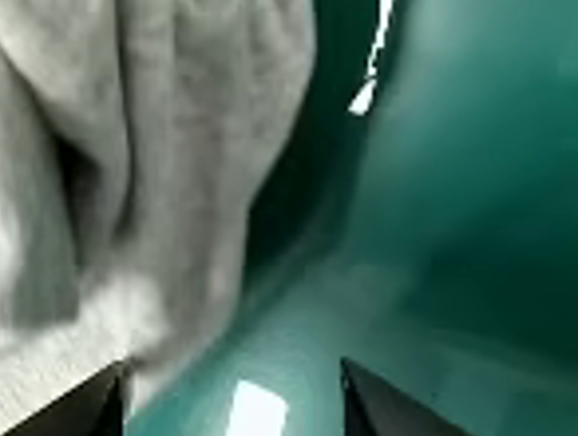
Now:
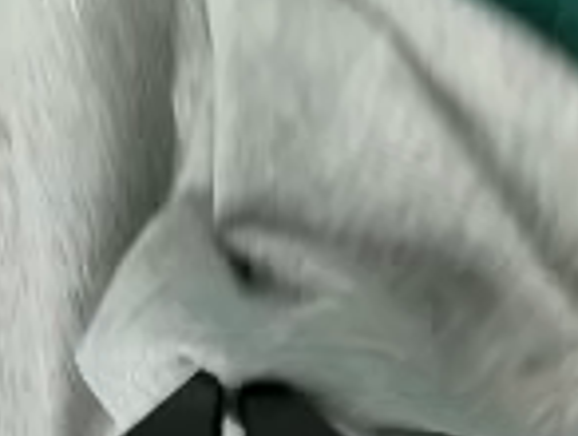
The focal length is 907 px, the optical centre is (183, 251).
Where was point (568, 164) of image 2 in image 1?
out of view
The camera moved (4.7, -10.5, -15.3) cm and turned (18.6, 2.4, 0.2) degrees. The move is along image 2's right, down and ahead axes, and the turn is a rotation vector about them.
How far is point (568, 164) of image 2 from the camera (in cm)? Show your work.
In image 1: out of view, so can't triangulate
Depth by eye ≈ 17.8 cm
